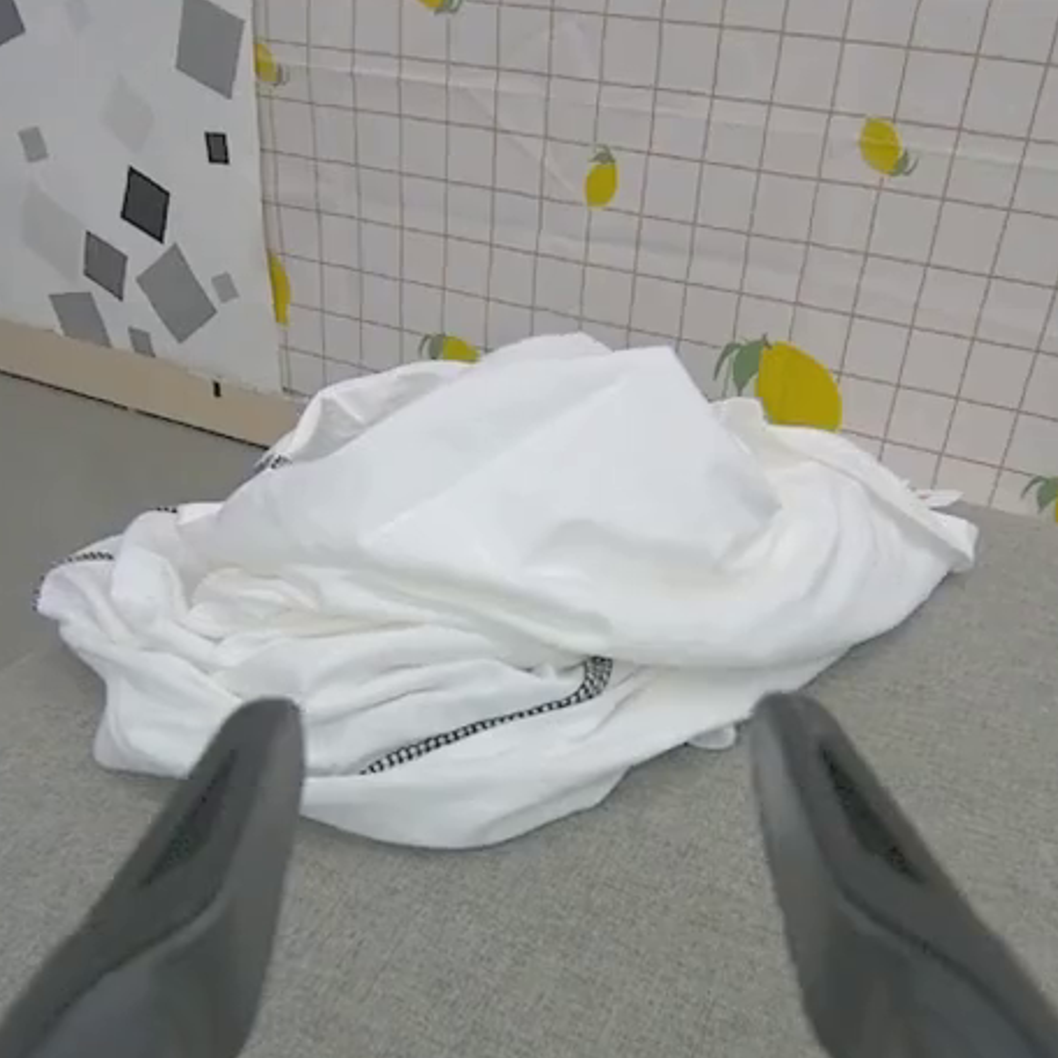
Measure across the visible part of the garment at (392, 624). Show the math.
Actual size ≈ 24.7 cm
Edge pixels: (93, 748), (842, 439)
Size in the image = √((842 − 93)² + (748 − 439)²) = 810 px
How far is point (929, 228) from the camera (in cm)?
88.7
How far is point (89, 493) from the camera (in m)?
1.250
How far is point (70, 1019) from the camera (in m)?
0.073
